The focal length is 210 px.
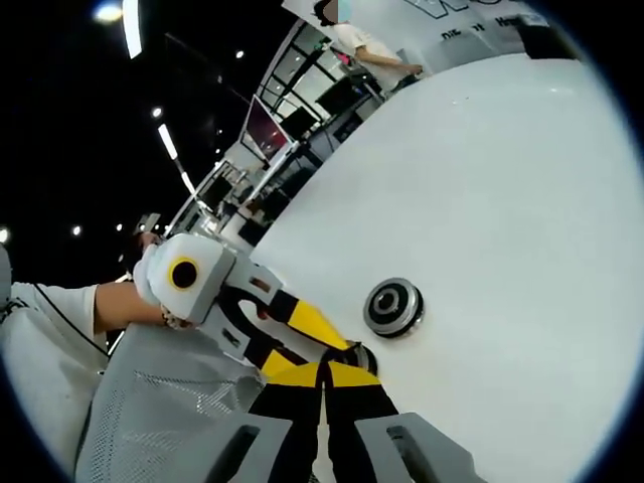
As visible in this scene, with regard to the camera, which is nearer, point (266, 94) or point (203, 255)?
point (203, 255)

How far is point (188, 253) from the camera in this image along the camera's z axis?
139mm

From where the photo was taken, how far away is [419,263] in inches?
6.15

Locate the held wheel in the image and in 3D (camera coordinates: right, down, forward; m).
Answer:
[359,354], at (0.023, 0.064, 0.127)

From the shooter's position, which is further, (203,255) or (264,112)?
(264,112)

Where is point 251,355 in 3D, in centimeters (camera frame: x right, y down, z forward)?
(-5.6, 7.6, 14.4)

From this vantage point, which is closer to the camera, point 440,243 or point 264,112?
point 440,243

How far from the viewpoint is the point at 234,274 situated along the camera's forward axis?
0.559 feet

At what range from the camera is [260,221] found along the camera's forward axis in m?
3.227

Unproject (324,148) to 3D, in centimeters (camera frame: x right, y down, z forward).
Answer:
(-0.1, -101.3, 182.2)

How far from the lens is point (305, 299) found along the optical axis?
24.1cm

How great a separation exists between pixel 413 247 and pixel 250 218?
10.757 feet

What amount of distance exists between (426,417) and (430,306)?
0.073 meters

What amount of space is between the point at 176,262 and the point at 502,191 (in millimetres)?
266

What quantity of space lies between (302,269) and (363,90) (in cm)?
245.1

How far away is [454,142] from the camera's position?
0.680 feet

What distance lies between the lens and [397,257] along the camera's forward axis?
177 millimetres

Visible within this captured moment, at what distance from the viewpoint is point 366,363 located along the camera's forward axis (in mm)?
122
